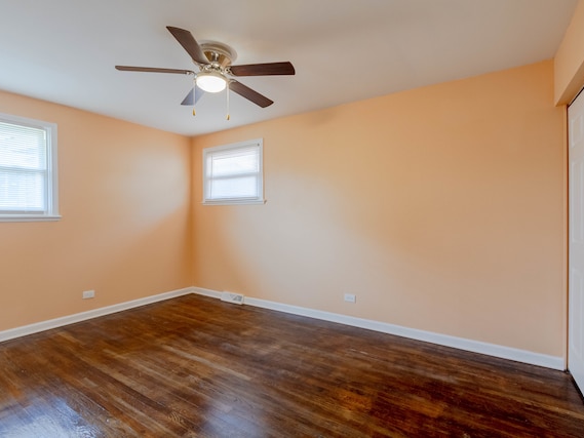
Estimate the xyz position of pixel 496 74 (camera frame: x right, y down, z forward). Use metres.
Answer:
(1.84, -1.31, 2.88)

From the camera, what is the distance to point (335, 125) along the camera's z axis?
12.4 feet

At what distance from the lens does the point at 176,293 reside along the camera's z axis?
492 centimetres

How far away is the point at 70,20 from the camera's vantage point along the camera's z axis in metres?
2.02

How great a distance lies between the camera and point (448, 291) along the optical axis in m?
3.12

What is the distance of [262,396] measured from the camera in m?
2.22

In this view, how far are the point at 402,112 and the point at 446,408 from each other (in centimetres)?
269

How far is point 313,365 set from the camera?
2680mm

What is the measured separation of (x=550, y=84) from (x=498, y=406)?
2.57 m

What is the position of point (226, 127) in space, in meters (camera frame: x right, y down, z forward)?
(-0.99, -1.37, 4.61)

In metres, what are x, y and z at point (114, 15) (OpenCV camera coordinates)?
(-1.17, -1.34, 1.99)

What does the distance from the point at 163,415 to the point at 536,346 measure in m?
3.03

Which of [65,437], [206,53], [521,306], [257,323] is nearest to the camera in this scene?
[65,437]

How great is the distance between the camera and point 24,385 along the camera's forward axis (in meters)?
2.29

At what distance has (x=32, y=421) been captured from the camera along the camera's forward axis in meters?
1.90

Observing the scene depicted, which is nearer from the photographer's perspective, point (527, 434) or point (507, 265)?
point (527, 434)

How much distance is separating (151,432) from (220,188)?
3527 mm

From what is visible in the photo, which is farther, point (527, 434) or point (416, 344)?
point (416, 344)

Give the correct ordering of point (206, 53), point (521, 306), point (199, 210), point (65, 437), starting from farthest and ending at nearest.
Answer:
point (199, 210), point (521, 306), point (206, 53), point (65, 437)

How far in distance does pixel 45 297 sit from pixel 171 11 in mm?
3372

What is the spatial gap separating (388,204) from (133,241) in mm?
3468

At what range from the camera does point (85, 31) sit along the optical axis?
7.04 ft

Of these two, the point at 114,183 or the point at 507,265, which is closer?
the point at 507,265
